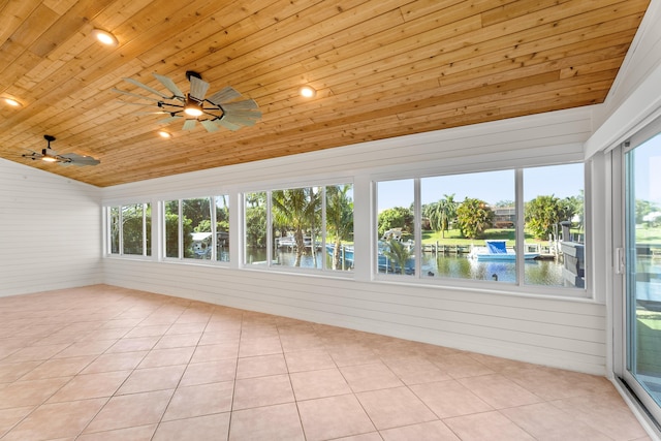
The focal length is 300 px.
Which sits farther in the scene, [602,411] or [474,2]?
[602,411]

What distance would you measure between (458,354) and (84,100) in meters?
5.48

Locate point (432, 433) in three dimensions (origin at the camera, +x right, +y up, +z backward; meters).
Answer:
(0.73, -1.53, -2.13)

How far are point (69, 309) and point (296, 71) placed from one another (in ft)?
19.8

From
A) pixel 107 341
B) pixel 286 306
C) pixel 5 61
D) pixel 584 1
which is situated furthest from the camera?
pixel 286 306

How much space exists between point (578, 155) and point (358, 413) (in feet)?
10.6

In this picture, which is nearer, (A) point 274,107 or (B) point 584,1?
(B) point 584,1

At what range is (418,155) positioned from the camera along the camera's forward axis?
12.5 feet

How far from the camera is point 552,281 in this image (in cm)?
323

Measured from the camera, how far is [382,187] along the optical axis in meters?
4.19

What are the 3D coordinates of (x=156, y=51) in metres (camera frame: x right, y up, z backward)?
(-1.56, 1.52, -2.65)

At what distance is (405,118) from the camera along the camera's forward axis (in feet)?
11.3

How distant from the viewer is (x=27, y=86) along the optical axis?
11.5ft

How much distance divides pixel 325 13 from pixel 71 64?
2.72 metres

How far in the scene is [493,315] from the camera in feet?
11.0

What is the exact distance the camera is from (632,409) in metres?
2.35

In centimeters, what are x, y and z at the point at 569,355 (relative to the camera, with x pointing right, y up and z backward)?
(244, -138, -302)

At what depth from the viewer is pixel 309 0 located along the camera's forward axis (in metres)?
2.08

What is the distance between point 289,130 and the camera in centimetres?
399

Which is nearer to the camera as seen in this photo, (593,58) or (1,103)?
(593,58)

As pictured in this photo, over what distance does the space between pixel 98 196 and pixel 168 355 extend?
6.67 meters

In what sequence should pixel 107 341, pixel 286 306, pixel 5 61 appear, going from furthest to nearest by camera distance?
1. pixel 286 306
2. pixel 107 341
3. pixel 5 61

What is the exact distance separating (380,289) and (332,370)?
1357mm
